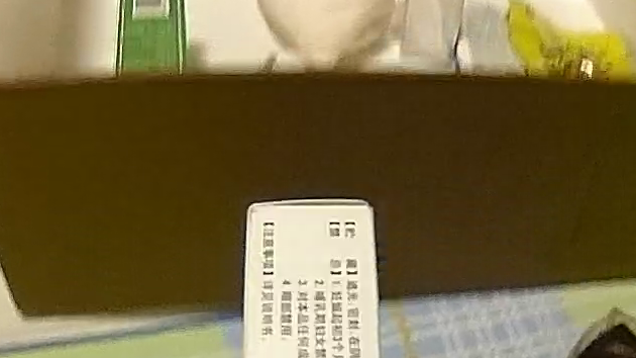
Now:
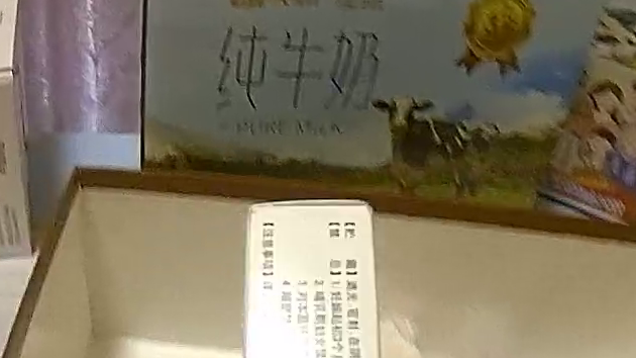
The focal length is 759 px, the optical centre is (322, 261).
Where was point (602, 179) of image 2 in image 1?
out of view
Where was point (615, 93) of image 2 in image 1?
out of view
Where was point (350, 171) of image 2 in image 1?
out of view
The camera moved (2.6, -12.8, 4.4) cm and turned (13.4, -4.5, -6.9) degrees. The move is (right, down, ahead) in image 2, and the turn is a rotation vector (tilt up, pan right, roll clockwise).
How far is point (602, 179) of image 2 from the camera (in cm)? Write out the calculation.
Same point in image 1: out of view, so can't triangulate
Estimated depth ≈ 55.2 cm
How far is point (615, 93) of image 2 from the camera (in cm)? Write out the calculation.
Same point in image 1: out of view, so can't triangulate
Estimated depth ≈ 51.0 cm
